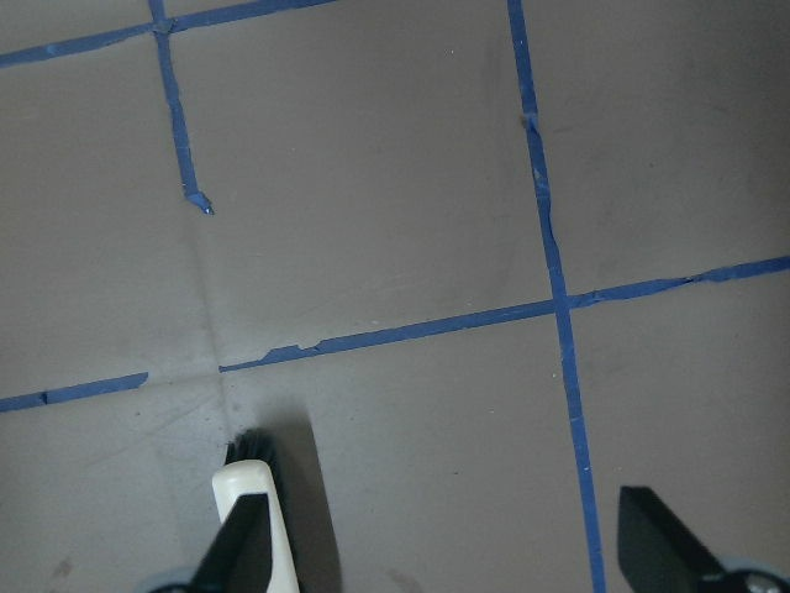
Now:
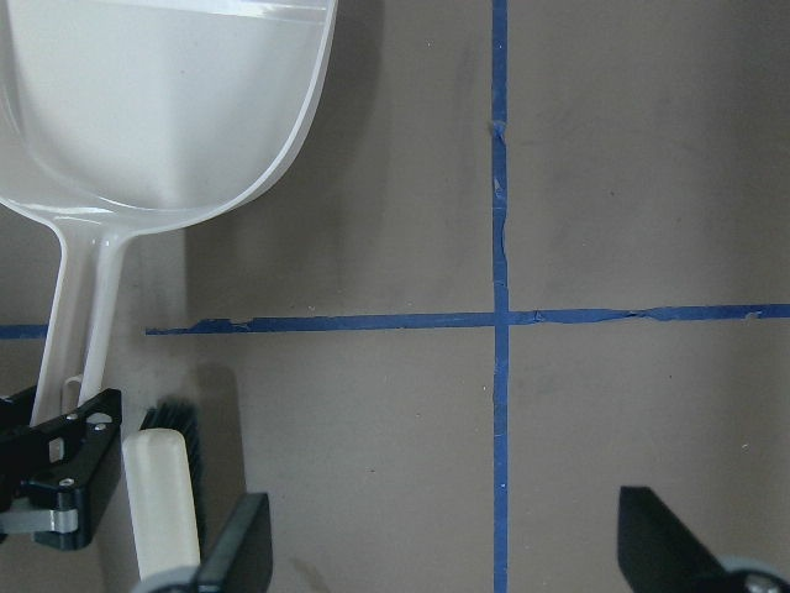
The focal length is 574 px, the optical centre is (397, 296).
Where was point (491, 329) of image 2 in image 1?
[552, 316]
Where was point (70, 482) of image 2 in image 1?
moved
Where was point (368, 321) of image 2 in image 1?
[431, 327]
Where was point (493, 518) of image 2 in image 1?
[582, 502]
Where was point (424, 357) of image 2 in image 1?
[490, 354]
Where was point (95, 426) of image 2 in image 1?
moved
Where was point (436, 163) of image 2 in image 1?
[475, 163]
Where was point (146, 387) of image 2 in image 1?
[226, 423]
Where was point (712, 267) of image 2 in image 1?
[761, 222]
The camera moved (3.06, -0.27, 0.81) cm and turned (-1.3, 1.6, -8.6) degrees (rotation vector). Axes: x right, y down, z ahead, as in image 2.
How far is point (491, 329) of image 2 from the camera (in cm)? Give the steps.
Match in image 1: (552, 316)
Lens distortion: small
With the camera's turn undone = (552, 316) rotated by (1.3, -1.6, 8.6) degrees = (531, 324)
Parallax in x = 531 - 491 = 40 px
Pixels from centre = 531 - 397 = 134 px
Depth = (focal length · move right - pixels from centre · move ahead) / parallax = (574 · 3.06 - 134 · 0.81) / 40 = (1756.44 - 108.54) / 40 = 1647.9 / 40 = 41.2 cm
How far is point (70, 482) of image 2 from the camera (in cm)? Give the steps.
Match in image 1: it moved, so can't triangulate
Depth by eye ≈ 23.1 cm
